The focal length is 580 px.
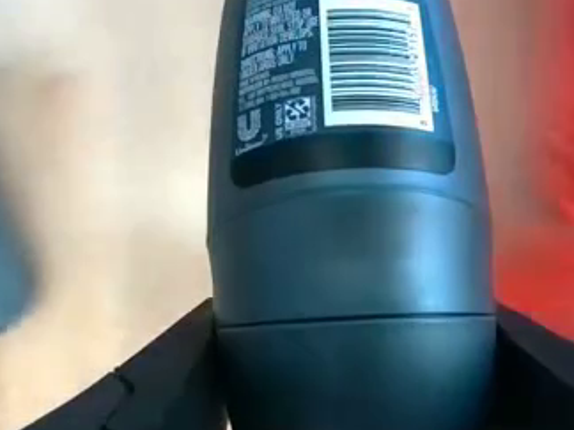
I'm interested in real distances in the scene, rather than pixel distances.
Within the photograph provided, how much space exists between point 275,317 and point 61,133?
13.7cm

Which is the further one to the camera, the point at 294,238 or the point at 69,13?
the point at 69,13

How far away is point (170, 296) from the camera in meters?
0.19

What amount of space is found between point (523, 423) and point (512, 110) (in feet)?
0.44

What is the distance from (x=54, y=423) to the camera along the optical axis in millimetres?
62

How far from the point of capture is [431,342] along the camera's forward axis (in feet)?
0.25

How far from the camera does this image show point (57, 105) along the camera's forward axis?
0.618 ft

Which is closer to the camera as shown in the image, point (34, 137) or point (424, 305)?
point (424, 305)

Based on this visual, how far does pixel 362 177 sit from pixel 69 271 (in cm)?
14.0

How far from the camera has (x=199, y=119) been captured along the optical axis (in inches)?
7.49

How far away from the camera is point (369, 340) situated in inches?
2.95

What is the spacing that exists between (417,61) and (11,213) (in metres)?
0.15

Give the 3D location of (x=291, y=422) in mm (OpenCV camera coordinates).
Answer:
(1, 28, 78)

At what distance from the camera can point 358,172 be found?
78 mm

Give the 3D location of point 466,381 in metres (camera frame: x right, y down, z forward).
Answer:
(0.025, 0.023, 0.080)

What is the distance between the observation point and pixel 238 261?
0.08 meters

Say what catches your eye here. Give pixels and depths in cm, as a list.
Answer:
- dark grey oblong tube (349,130): 8.0 cm

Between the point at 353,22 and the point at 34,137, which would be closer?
the point at 353,22
